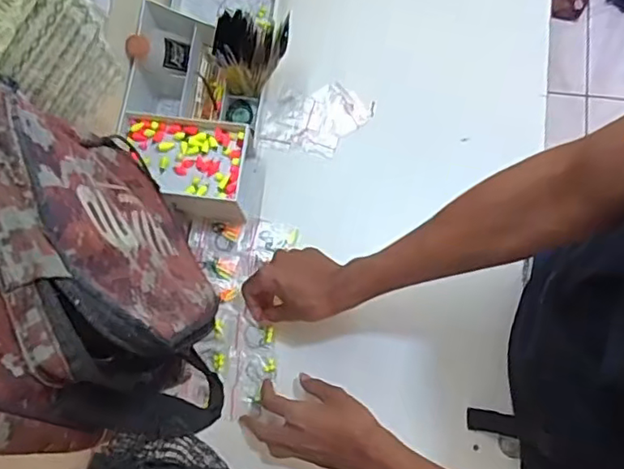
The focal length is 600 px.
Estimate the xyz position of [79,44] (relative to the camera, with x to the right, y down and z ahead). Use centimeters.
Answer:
(-15.9, -13.0, 40.7)

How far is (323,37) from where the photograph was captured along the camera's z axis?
0.961 meters

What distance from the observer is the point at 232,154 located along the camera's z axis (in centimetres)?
66.6

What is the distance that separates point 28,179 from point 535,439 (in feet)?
1.691

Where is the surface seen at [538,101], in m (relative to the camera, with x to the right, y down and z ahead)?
(0.376, -0.221, 0.991)

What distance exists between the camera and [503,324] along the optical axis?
2.072ft

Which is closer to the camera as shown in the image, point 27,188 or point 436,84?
point 27,188

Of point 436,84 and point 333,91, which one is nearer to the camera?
point 333,91

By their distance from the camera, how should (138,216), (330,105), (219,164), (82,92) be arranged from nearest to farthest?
(138,216)
(82,92)
(219,164)
(330,105)

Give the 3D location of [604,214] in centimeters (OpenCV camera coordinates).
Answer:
(19.9, -1.4, 40.6)

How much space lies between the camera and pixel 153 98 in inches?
29.71

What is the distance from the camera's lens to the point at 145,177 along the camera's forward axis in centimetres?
43.0

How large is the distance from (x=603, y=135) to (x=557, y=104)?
3.957 ft

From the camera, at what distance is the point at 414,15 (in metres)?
0.933

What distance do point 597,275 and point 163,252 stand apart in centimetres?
37.1

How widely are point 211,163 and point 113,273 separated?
40.0 cm

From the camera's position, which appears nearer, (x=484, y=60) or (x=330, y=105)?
(x=330, y=105)

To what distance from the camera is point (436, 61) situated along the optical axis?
0.983m

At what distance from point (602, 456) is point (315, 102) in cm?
49.5

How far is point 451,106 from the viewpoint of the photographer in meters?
1.032

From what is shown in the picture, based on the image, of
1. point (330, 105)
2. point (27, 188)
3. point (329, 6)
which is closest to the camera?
point (27, 188)

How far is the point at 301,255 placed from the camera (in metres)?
0.633

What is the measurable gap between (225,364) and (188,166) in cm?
23.3
